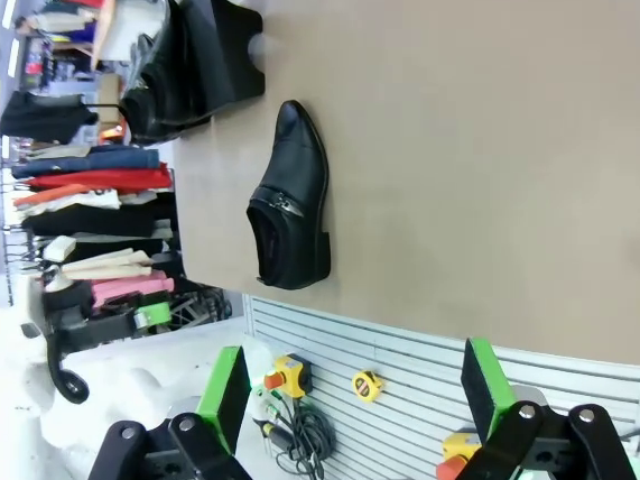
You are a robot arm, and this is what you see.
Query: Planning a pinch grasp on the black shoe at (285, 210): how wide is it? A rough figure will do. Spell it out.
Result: Ten centimetres.
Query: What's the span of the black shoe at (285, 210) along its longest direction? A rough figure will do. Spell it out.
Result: Twenty-seven centimetres.
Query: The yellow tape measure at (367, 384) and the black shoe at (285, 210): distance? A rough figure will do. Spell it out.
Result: Thirty-nine centimetres.
